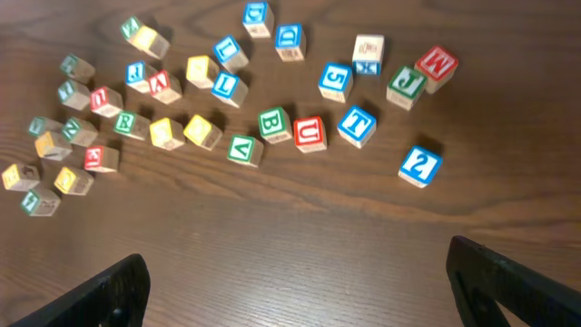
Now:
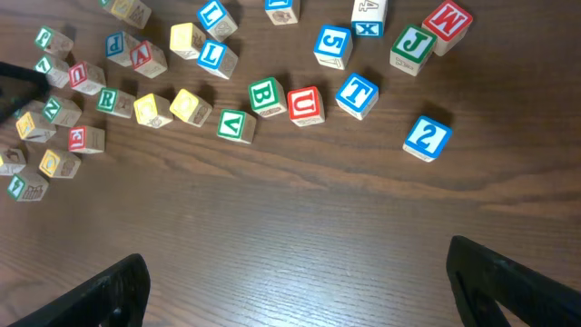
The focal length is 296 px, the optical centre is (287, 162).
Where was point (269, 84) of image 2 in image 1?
[277, 113]
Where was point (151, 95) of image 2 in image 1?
[166, 120]
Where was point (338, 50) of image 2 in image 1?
[340, 85]
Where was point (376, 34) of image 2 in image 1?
[374, 72]
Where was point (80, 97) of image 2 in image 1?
[97, 119]
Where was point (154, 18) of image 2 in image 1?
[173, 51]
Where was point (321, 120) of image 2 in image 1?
[324, 147]
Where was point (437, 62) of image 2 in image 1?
[428, 98]
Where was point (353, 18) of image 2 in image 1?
[354, 58]
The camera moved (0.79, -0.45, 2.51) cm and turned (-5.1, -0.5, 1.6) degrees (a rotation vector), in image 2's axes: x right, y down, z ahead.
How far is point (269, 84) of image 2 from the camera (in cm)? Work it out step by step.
Same point in image 1: (277, 113)
Lens distortion: small
Without the rotation = (277, 113) rotated by (5.1, 0.5, -1.6) degrees = (278, 86)
Disparity in x = 278 − 269 = 9 px, too small to triangulate
Estimated depth ≈ 30.4 cm
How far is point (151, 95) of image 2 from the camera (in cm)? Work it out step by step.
Same point in image 1: (166, 120)
Lens distortion: small
Without the rotation = (166, 120) rotated by (5.1, 0.5, -1.6) degrees = (166, 96)
Disparity in x = 166 − 151 = 15 px
Pixels from centre = 166 − 287 = -121 px
Depth = (focal length × move right − pixels from centre × move ahead) / disparity = (296 × 0.79 − (-121) × 2.51) / 15 = (233.84 − (-303.71)) / 15 = 537.55 / 15 = 35.8 cm
